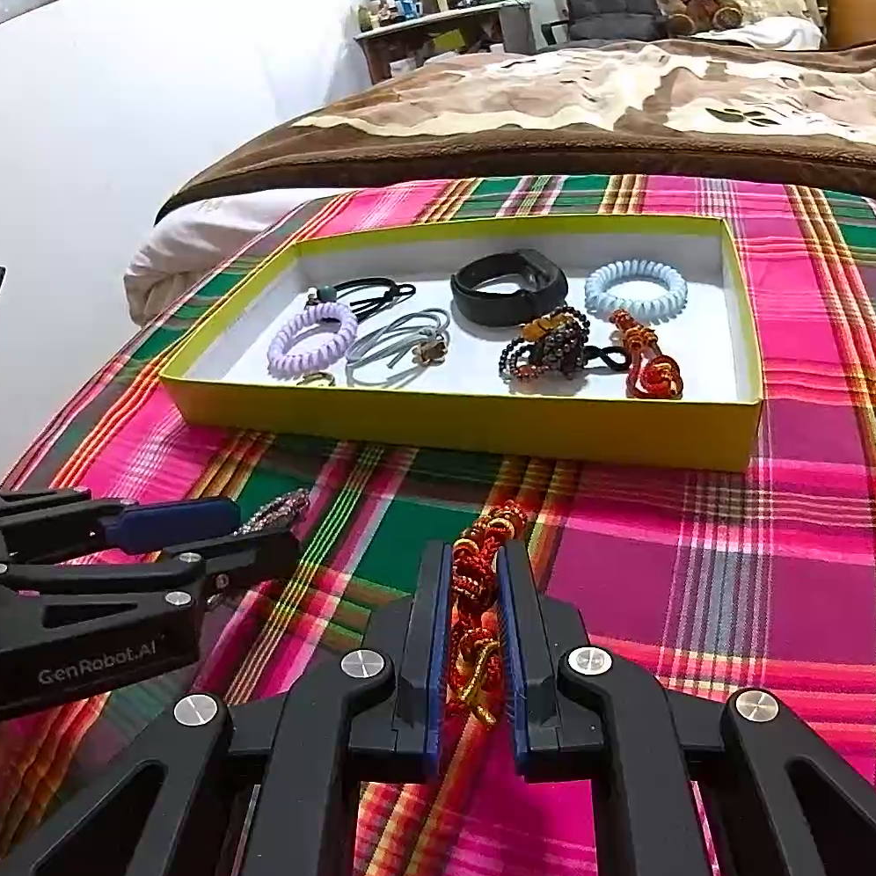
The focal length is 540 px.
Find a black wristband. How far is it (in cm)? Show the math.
Location: (494, 309)
Edges: (455, 302), (564, 275)
Apparent size = √((564 - 455)² + (302 - 275)²) = 112 px
True size ≈ 5.6 cm
Distance from the camera = focal length × true size / apparent size = 540 × 5.6 / 112 = 27.0 cm
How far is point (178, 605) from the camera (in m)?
0.11
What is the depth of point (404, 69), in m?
2.16
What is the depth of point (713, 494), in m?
0.17
